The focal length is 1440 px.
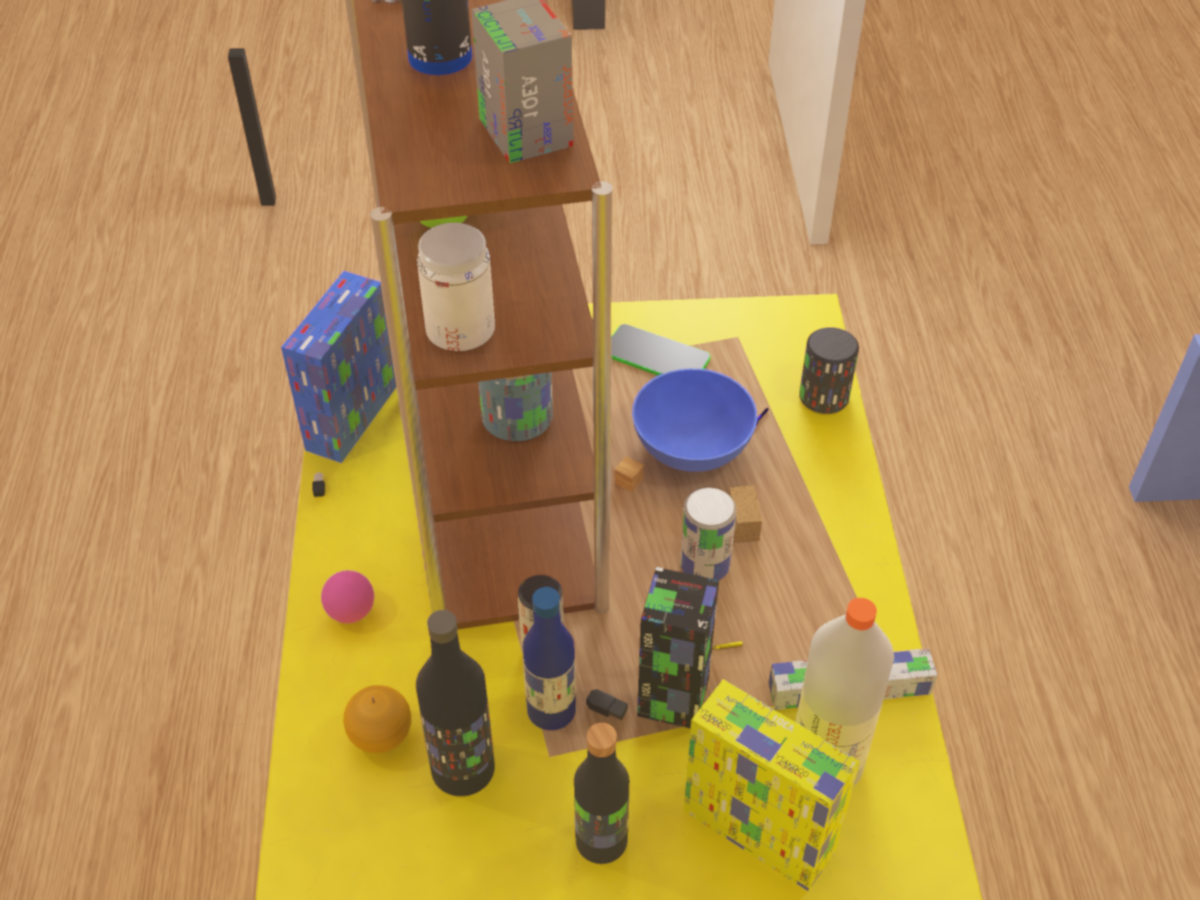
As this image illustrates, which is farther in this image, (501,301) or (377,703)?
(377,703)

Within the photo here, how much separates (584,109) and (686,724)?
2195 mm

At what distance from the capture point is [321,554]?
6.250ft

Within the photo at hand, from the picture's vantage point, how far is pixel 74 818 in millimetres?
2310

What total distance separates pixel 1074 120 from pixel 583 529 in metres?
2.216

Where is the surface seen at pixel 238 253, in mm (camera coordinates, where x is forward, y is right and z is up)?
(3217, -808, 439)

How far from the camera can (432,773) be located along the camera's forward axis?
5.475 feet

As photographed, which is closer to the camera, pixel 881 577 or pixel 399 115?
pixel 399 115

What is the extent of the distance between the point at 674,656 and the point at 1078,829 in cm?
102.7

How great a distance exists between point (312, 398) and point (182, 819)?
817 mm

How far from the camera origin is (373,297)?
1946 mm

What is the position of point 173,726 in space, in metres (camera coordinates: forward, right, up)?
(2.421, -0.718, -0.465)

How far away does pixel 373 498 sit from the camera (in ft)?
6.458

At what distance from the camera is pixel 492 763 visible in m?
1.672

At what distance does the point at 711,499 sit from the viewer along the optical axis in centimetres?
180.8

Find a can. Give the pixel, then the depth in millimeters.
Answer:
[708,533], 1789 millimeters

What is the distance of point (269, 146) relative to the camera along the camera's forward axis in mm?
3475

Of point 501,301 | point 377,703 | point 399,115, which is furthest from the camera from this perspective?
point 377,703
